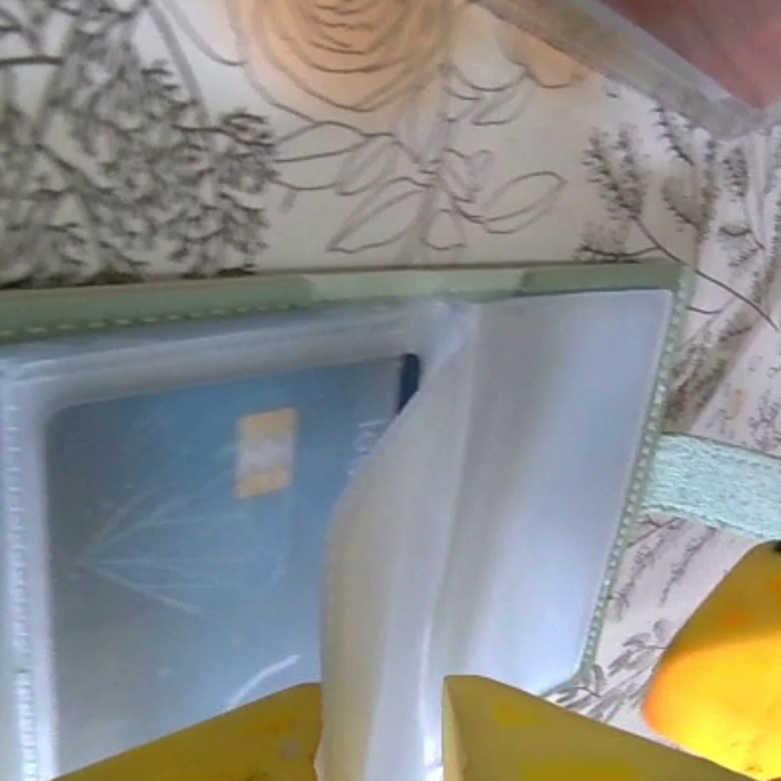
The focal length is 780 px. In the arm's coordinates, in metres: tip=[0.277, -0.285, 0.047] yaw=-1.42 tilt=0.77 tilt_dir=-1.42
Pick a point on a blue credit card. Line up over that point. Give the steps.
Blue credit card: pixel (192, 496)
Where the gripper would land: (271, 625)
Gap right in the image ≈ -0.008 m
Gap up in the image ≈ 0.025 m
Image right, in the arm's axes = (cos(yaw), sin(yaw)) = (cos(-1.42), sin(-1.42)) = (0.150, -0.989)
Image up, in the arm's axes = (-sin(yaw), cos(yaw)) = (0.989, 0.150)
Move = gap right * image right + gap up * image up = -0.008 * (0.150, -0.989) + 0.025 * (0.989, 0.150) = (0.024, 0.012) m
New position = tip + move = (0.277, -0.285) + (0.024, 0.012) = (0.301, -0.273) m
Distance to move = sqrt(0.024^2 + 0.012^2) = 0.027 m
Lined up to begin with (within 0.02 m)? 0.027 >= 0.02, so no
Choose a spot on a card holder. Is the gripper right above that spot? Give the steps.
Card holder: pixel (76, 522)
Where the gripper would land: (271, 625)
Gap right in the image ≈ -0.022 m
Gap up in the image ≈ 0.026 m
Image right, in the arm's axes = (cos(yaw), sin(yaw)) = (cos(-1.42), sin(-1.42)) = (0.150, -0.989)
Image up, in the arm's axes = (-sin(yaw), cos(yaw)) = (0.989, 0.150)
Move = gap right * image right + gap up * image up = -0.022 * (0.150, -0.989) + 0.026 * (0.989, 0.150) = (0.022, 0.026) m
New position = tip + move = (0.277, -0.285) + (0.022, 0.026) = (0.299, -0.259) m
Distance to move = sqrt(0.022^2 + 0.026^2) = 0.034 m
Lined up (within 0.02 m)? 0.034 >= 0.02, so no
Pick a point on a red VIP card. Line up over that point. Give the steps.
Red VIP card: pixel (756, 20)
Where the gripper would land: (271, 625)
Gap right in the image ≈ 0.090 m
Gap up in the image ≈ 0.076 m
Image right, in the arm's axes = (cos(yaw), sin(yaw)) = (cos(-1.42), sin(-1.42)) = (0.150, -0.989)
Image up, in the arm's axes = (-sin(yaw), cos(yaw)) = (0.989, 0.150)
Move = gap right * image right + gap up * image up = 0.090 * (0.150, -0.989) + 0.076 * (0.989, 0.150) = (0.089, -0.078) m
New position = tip + move = (0.277, -0.285) + (0.089, -0.078) = (0.366, -0.363) m
Distance to move = sqrt(0.089^2 + (-0.078)^2) = 0.118 m
Lined up to begin with (within 0.02 m)? 0.118 >= 0.02, so no
